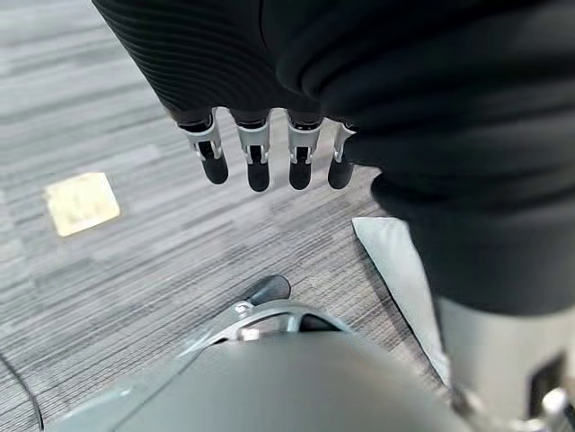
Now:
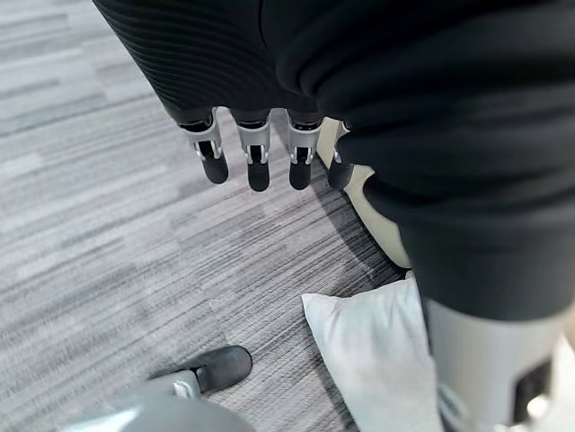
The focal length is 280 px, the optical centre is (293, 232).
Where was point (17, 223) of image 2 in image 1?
[143, 206]
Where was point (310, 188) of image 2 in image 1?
hidden
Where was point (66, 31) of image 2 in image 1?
hidden
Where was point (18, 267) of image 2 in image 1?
[148, 245]
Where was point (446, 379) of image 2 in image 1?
on the gripper
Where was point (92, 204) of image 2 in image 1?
[205, 191]
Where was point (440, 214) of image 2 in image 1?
on the gripper
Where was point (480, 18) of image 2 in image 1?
on the gripper
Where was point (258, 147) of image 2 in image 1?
on the gripper
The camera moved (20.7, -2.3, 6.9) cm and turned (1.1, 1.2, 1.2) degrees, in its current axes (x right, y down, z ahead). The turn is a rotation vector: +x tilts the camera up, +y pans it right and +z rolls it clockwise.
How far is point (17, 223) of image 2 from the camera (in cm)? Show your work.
Same point in image 1: (143, 206)
Lens distortion: small
Corrected for the turn = (143, 206) rotated by (-1.1, -1.2, -1.2) degrees = (135, 214)
Parallax in x = 135 − 17 = 118 px
Pixels from centre = 135 − 293 = -158 px
Depth = (focal length × move right − pixels from centre × move ahead) ÷ parallax = (280 × 20.7 − (-158) × 6.9) ÷ 118 = (5796 − (-1090.2)) ÷ 118 = 6886.2 ÷ 118 = 58.4 cm
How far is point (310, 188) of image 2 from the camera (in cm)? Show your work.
Same point in image 1: hidden, so can't triangulate
Depth by eye ≈ 74.6 cm
